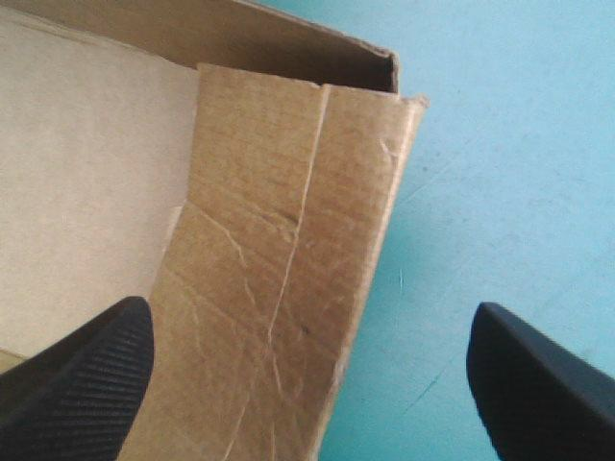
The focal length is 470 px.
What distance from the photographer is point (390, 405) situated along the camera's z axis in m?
0.241

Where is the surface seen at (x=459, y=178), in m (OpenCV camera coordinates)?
(0.073, -0.014, 0.226)

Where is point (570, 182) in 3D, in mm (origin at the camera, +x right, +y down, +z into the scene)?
(122, -12, 222)

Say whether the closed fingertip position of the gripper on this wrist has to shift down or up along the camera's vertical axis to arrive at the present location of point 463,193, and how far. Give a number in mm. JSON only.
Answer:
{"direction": "up", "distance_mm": 39}

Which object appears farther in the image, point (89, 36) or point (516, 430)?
point (89, 36)

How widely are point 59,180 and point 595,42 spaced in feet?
0.863

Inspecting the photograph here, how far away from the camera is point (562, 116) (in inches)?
8.61

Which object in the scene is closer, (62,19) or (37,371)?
(37,371)

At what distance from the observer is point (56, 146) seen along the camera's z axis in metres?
0.242

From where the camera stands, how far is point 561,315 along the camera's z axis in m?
0.229

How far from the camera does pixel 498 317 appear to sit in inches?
4.29

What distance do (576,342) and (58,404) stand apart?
0.750 ft

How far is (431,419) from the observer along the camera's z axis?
23.8cm

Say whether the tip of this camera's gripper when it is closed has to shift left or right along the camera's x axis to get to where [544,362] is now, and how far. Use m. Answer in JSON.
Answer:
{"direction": "right", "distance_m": 0.043}

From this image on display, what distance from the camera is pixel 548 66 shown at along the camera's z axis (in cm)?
21.7

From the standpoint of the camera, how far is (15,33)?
238 mm

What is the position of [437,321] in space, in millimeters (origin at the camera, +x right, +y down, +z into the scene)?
(64, 56, 234)

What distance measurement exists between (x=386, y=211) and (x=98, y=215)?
17.2 cm

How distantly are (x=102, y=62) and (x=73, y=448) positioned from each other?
19.8 centimetres

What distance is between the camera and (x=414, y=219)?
231 millimetres

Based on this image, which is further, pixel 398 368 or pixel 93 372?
pixel 398 368

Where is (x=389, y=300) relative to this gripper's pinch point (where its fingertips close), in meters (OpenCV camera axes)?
(0.040, 0.014, 0.113)

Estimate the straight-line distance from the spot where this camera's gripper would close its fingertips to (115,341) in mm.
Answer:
47

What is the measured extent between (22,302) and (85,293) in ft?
0.116

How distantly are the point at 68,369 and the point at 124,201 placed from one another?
167mm
